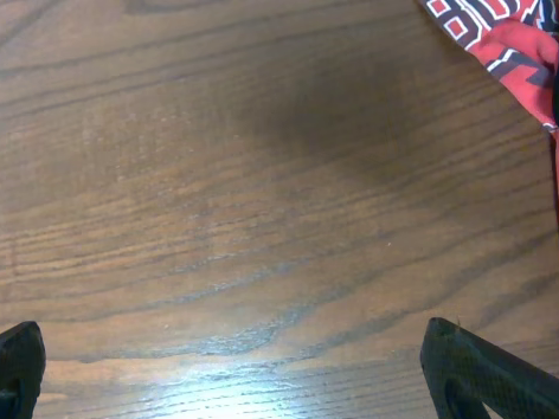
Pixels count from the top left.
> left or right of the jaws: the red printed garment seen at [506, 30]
Should be right.
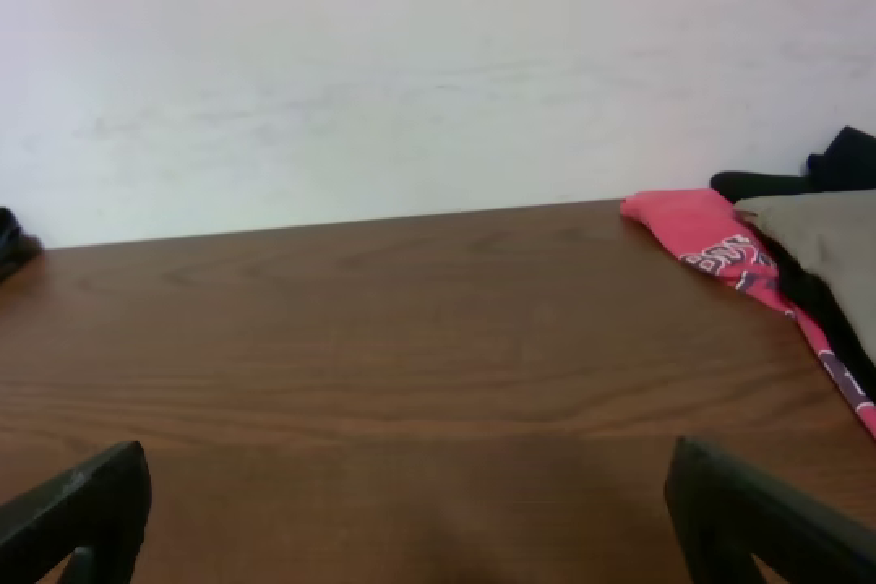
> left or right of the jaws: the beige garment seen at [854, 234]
Should be right.
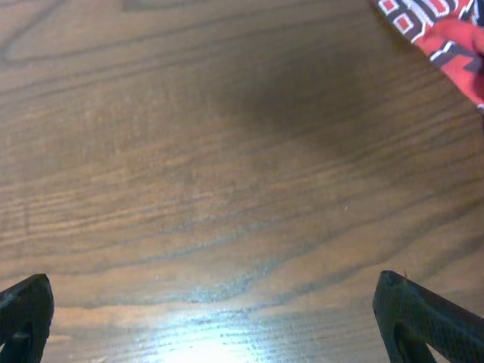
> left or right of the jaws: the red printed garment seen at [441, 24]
Should be right.
